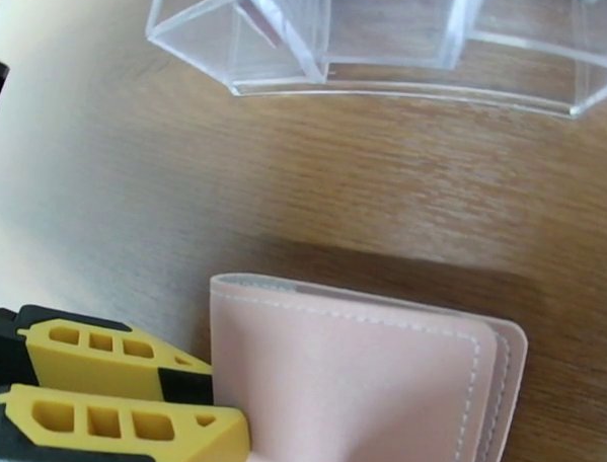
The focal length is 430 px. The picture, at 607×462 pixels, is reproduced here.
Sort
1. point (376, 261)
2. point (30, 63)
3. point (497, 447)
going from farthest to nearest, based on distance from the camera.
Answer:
point (30, 63) → point (376, 261) → point (497, 447)

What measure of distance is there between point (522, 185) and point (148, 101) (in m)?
0.13

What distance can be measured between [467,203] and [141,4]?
0.15 m

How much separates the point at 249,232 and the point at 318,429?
0.184ft

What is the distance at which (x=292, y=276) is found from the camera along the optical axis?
0.367 feet

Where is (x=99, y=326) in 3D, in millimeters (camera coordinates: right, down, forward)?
(-63, 27, 118)

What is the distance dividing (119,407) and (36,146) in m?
0.19

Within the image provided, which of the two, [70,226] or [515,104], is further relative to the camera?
[70,226]

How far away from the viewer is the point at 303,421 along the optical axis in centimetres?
9.2

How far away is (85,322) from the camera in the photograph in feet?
0.39

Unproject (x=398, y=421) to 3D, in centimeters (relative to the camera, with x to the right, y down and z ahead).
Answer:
(1.9, 3.9, 8.0)

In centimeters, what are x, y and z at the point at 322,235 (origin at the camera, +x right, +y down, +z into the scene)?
(0.5, 0.1, 10.6)

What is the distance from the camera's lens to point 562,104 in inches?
2.91

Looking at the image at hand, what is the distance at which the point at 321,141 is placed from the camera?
0.347 ft

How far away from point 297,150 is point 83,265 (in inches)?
4.81

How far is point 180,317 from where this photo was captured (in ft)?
0.45

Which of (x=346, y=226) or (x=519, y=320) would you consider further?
(x=346, y=226)

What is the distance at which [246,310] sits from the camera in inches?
3.95

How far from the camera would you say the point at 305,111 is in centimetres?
10.8

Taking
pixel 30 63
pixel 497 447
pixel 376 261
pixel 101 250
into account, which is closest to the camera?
pixel 497 447

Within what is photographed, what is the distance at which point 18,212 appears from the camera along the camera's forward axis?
0.743 ft

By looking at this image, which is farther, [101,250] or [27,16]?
[27,16]

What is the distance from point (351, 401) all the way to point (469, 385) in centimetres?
2.6
